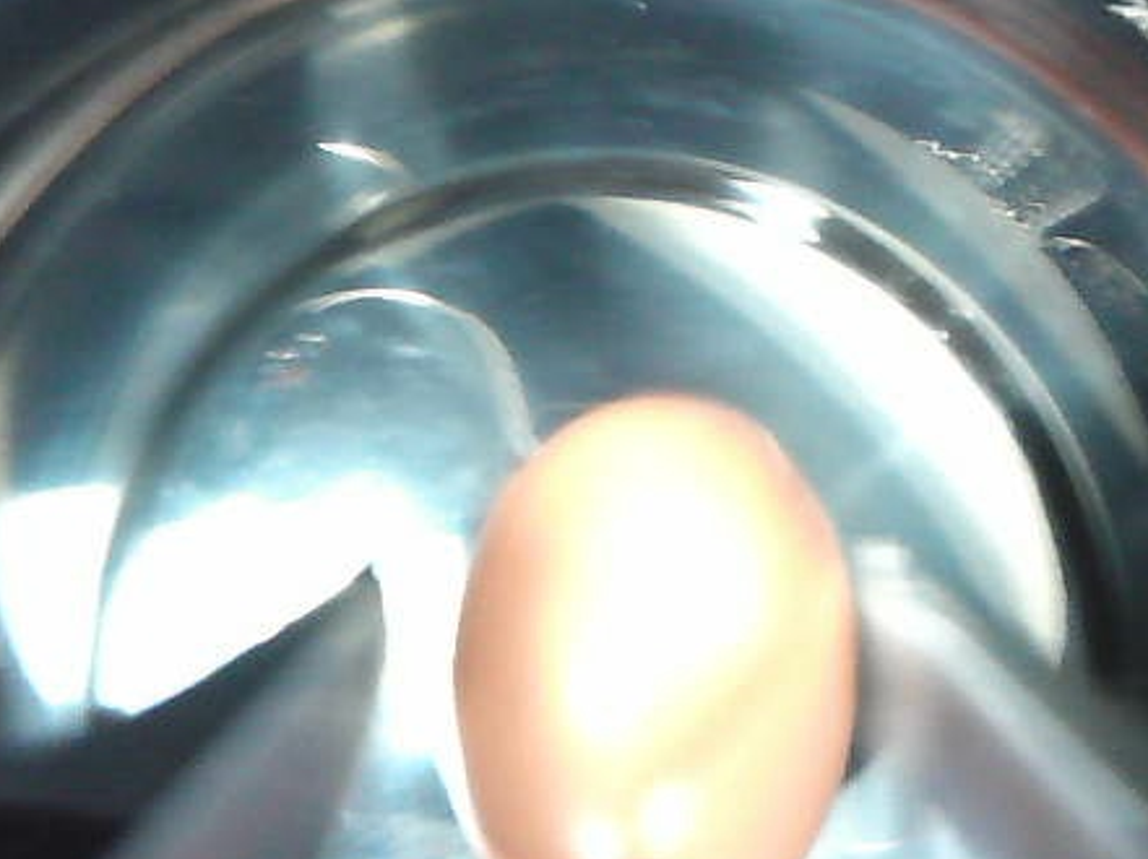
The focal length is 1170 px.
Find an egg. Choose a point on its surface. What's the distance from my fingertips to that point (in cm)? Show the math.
Where the fingertips would meet: at (631, 574), depth ≈ 13.4 cm
Egg: at (652, 652), depth ≈ 10.0 cm
Forward = object depth − fingertip depth = 10.0 − 13.4 = -3.4 cm
Right of the fingertips ≈ 0.2 cm
Down from the fingertips ≈ 0.0 cm
Distance = √(forward² + right² + down²) = √((-3.4)² + 0.2² + 0.0²) = 3.4 cm
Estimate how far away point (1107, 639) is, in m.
0.164
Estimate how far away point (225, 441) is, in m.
0.170
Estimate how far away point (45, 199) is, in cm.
14.7
